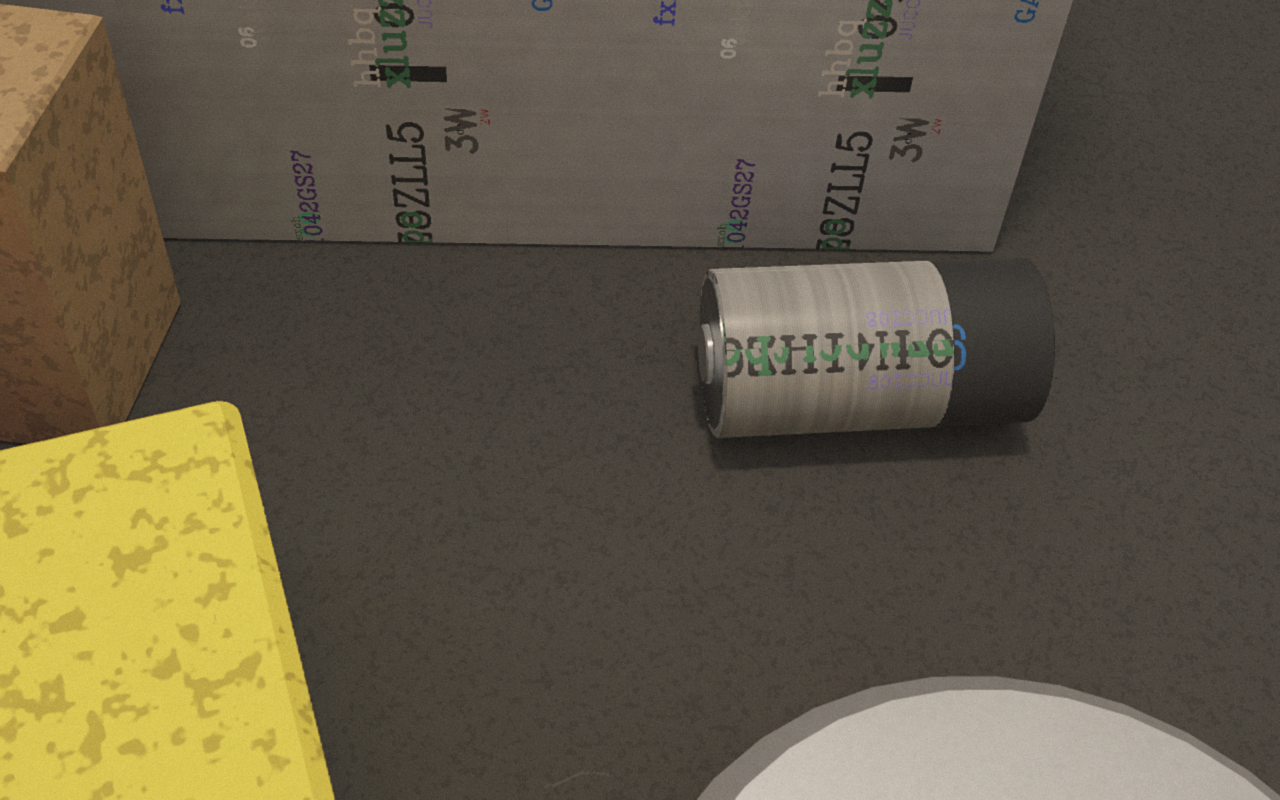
What's farther from the viewpoint: the spot at x=1064, y=110 or the battery at x=874, y=346?
Answer:
The spot at x=1064, y=110.
For this image, determine the depth of the spot at x=942, y=120.
Answer:
238 mm.
From the camera, how far is the spot at x=855, y=105?
Answer:
235 mm.
Check if the spot at x=853, y=217 is closer to camera than the spot at x=1167, y=688.
Answer:
Nope.
Which sits further from the lens, the spot at x=173, y=779 or the spot at x=579, y=241?
Answer:
The spot at x=579, y=241.
